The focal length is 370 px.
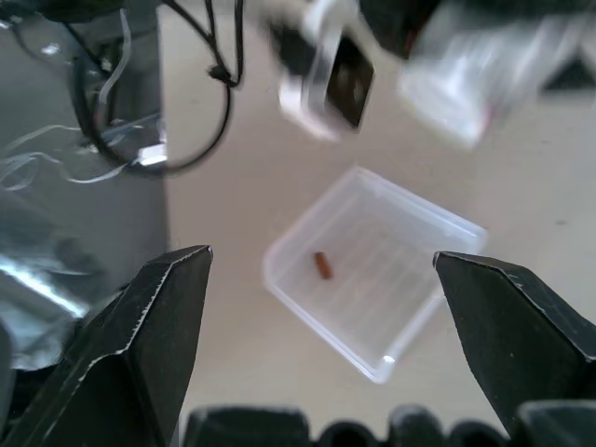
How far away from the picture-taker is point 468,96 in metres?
0.140

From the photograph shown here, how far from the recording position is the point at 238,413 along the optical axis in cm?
5.1

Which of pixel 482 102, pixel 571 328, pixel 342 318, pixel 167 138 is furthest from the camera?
pixel 167 138

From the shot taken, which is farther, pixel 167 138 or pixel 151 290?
pixel 167 138

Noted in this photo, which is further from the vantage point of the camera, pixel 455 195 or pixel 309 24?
pixel 455 195

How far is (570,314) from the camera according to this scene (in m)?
0.065

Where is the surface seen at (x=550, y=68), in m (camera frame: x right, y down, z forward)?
(0.090, -0.054, 0.130)

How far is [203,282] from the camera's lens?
3.85 inches

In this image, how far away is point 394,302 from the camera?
0.250 m

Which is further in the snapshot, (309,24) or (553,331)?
(309,24)

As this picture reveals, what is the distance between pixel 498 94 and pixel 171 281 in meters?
0.131

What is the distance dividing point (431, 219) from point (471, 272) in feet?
0.660

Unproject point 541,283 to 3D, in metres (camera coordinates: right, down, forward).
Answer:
(0.048, 0.012, 0.072)

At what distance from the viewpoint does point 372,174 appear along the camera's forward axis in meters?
0.312

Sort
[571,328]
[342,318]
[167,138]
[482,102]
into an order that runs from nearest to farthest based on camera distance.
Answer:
[571,328]
[482,102]
[342,318]
[167,138]

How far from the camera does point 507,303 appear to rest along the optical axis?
73 millimetres

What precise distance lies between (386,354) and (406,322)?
0.025 meters

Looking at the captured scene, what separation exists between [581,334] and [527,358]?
1.1 cm

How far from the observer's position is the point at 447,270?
9.9 centimetres

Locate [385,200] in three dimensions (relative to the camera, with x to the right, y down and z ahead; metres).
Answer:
(0.072, -0.017, 0.295)

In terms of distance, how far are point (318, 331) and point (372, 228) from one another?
8.8 cm

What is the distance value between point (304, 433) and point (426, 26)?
0.513 ft

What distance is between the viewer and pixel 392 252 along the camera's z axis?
271 millimetres
